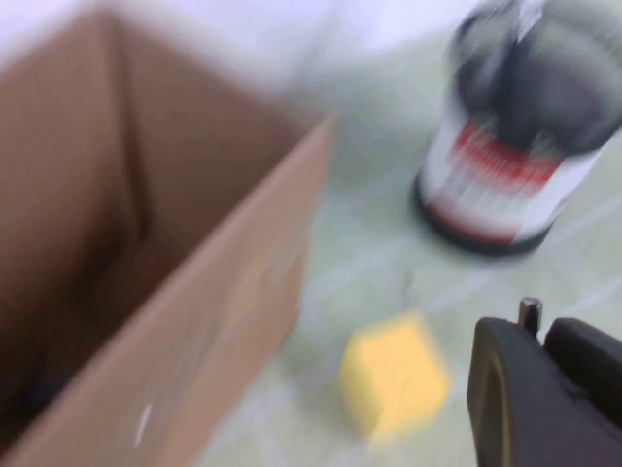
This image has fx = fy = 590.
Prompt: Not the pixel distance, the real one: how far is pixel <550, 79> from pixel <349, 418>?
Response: ~19.6 centimetres

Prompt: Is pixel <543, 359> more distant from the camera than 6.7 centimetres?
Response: yes

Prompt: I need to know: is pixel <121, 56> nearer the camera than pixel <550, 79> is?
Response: yes

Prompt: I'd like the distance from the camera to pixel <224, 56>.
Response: ~35.0 centimetres

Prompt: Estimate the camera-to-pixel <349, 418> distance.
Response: ~29.2 centimetres

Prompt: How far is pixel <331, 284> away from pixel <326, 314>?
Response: ~2.0 centimetres

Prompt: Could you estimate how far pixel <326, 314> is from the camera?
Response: ~32.5 centimetres

